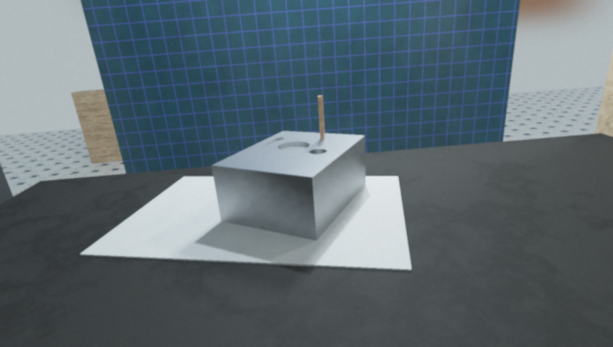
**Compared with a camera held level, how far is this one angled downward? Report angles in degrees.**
20

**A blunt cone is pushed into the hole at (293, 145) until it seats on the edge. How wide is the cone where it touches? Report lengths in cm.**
4.1

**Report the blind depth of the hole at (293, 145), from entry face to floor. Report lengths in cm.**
0.6

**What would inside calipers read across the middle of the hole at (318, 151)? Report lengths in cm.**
2.1

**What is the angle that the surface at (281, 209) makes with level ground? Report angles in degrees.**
90

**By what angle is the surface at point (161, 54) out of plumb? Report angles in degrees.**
0

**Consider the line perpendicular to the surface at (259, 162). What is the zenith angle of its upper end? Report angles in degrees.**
0

